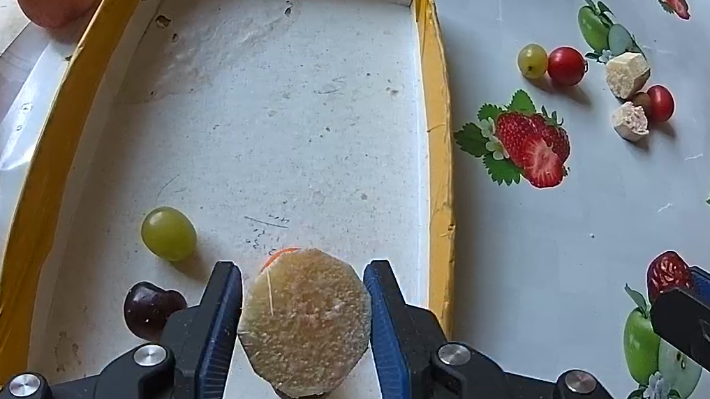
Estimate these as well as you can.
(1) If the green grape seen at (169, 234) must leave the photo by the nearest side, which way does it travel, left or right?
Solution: Left.
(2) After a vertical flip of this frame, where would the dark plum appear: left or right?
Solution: Left.
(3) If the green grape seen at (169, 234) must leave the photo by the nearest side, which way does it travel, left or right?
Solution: Left.
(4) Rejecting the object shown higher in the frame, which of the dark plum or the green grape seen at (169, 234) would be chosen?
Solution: The dark plum.
